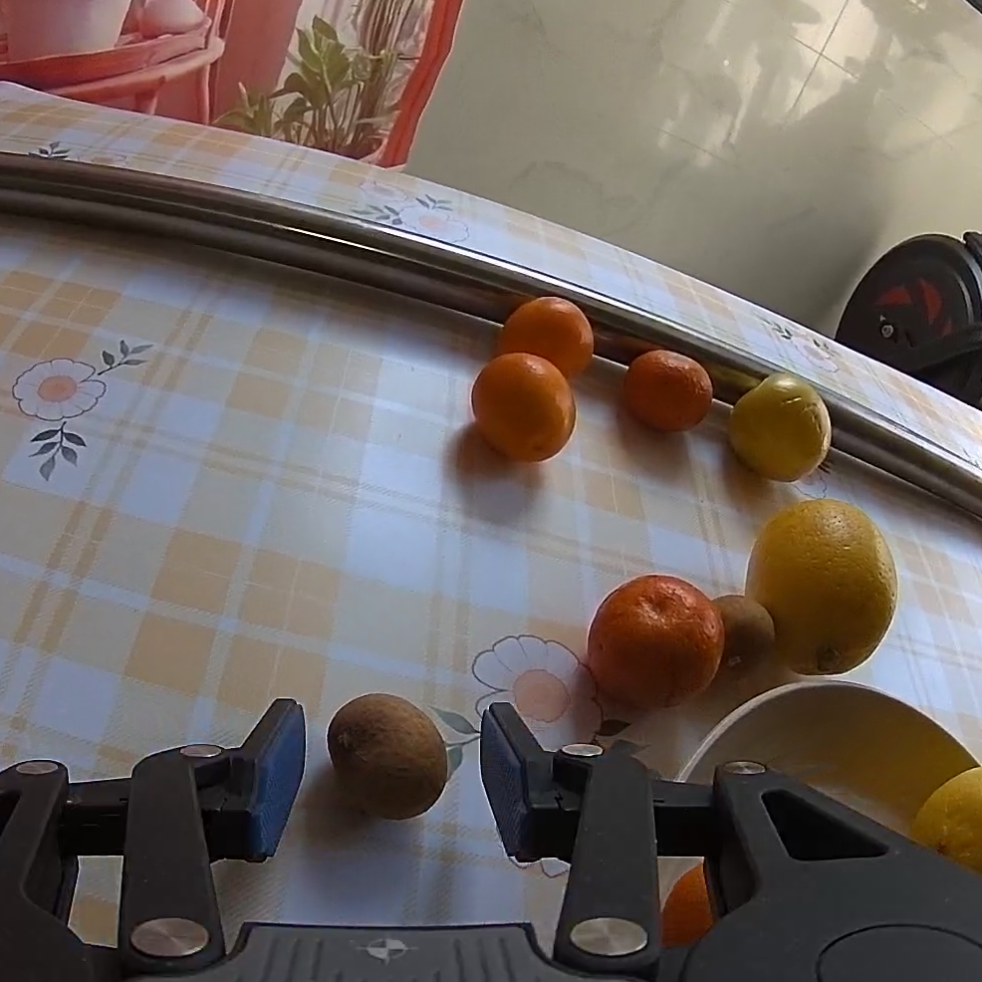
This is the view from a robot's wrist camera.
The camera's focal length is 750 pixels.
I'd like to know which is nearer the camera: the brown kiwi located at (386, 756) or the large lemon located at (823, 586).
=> brown kiwi
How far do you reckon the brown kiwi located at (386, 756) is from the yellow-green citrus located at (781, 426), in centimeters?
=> 22.7
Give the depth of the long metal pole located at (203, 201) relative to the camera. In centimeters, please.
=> 28.0
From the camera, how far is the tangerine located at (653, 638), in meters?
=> 0.187
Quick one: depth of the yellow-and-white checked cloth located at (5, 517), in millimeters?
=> 188
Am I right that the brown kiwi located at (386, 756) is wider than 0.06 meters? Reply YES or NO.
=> NO.
